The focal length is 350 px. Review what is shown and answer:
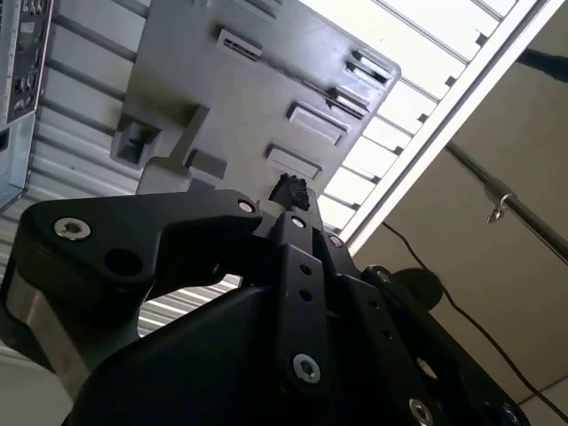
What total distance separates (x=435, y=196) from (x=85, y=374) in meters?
1.414

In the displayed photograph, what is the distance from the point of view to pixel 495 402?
81mm

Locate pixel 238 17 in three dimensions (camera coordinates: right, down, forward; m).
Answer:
(-0.037, -0.162, 0.289)

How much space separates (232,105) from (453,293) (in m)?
1.655

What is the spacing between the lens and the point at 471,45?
314 millimetres

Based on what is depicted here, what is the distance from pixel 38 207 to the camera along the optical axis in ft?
0.231

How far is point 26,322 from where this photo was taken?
72 mm

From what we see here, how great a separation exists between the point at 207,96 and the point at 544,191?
1488 mm

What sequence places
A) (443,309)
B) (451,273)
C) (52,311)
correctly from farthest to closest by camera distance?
(443,309) > (451,273) > (52,311)

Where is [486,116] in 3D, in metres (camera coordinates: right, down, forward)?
(0.679, -0.319, 1.159)

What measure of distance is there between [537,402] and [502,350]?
677 mm

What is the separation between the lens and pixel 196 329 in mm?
68

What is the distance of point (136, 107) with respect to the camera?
330 millimetres

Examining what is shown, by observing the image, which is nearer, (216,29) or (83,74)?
(216,29)

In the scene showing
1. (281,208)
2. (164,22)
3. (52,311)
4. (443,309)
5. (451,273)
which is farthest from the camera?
(443,309)

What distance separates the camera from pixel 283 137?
34.7 centimetres

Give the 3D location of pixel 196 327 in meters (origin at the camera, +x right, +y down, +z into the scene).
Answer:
(-0.017, 0.023, 0.069)

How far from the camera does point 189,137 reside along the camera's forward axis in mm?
268

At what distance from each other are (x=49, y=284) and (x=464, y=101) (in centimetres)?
37.4

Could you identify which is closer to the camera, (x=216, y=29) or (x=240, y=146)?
(x=216, y=29)

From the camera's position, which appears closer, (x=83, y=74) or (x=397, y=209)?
(x=83, y=74)

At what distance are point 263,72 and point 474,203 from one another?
4.276 feet

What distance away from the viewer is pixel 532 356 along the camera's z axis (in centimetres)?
199.2
